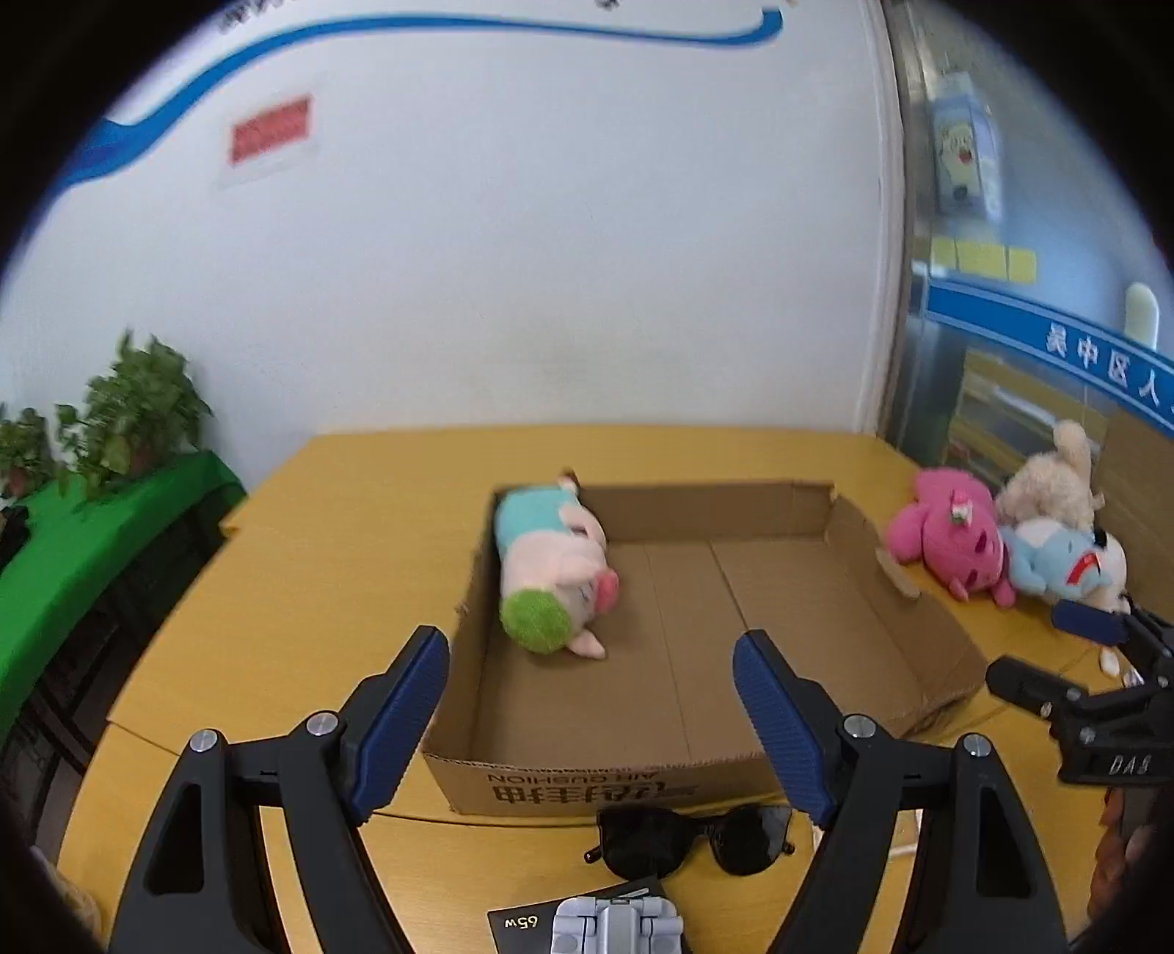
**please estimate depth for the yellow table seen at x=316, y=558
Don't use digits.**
Fifty-one centimetres

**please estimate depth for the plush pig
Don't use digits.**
Thirty-five centimetres

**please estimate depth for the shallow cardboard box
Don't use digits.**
Thirty-seven centimetres

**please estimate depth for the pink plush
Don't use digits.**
Forty-five centimetres

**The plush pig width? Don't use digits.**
Nine centimetres

